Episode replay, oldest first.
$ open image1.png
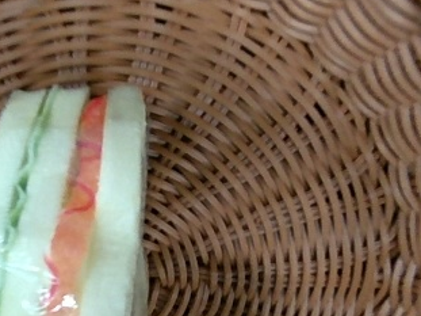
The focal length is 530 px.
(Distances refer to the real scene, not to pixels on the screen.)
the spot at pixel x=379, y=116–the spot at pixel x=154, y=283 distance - 10.5cm
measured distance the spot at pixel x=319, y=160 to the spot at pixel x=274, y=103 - 2.7cm
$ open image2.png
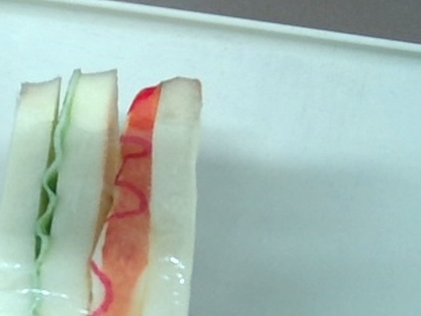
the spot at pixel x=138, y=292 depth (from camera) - 11.3cm
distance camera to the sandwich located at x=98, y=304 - 11.2cm
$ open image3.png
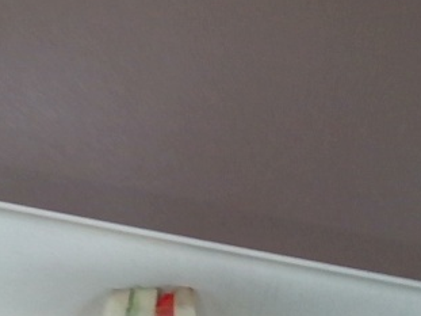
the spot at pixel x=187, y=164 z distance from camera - 29.3cm
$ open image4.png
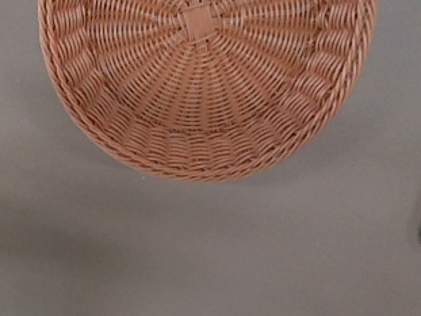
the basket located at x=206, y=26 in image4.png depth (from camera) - 53.5cm
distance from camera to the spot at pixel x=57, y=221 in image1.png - 14.3cm
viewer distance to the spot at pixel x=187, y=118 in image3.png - 29.5cm
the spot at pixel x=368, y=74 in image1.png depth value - 18.0cm
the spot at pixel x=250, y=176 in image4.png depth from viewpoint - 58.5cm
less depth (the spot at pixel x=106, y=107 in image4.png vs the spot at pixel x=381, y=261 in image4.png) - the spot at pixel x=106, y=107 in image4.png
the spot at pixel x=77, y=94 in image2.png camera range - 12.4cm
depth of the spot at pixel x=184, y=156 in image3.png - 29.3cm
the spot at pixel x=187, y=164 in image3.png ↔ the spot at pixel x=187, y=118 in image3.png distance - 2.5cm
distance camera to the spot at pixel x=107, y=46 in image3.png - 29.1cm
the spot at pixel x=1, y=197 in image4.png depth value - 58.6cm
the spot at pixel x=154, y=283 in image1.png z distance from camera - 21.4cm
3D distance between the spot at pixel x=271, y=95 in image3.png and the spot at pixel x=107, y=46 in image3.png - 9.3cm
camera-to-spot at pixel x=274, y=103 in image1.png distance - 19.5cm
